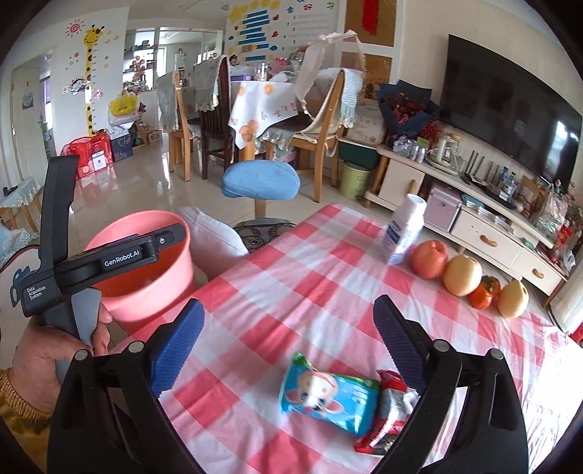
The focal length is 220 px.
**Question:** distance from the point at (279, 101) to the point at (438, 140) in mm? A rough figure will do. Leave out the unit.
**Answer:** 1041

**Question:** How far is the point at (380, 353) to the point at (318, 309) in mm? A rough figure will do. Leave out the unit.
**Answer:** 110

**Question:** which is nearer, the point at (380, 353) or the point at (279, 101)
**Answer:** point at (380, 353)

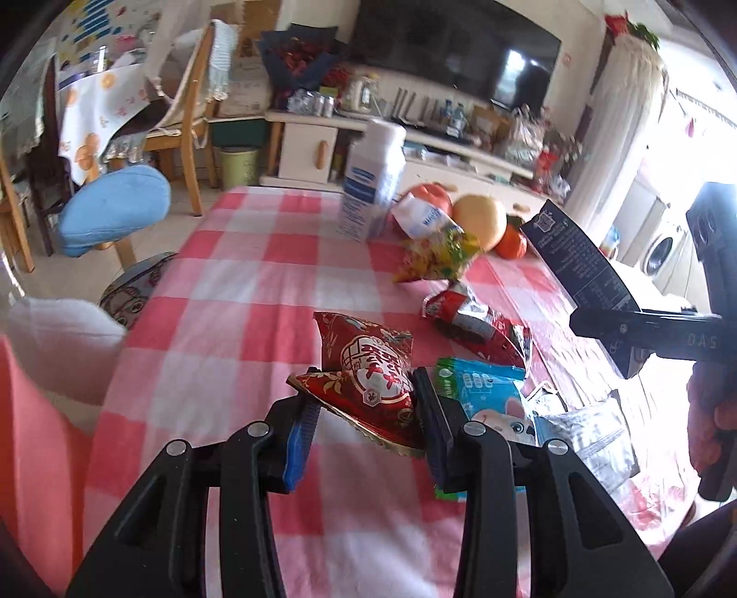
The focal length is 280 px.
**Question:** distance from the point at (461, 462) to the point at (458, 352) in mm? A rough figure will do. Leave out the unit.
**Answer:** 169

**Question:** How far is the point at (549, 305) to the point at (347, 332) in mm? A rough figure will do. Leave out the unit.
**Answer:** 320

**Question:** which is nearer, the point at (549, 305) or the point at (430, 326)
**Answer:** point at (430, 326)

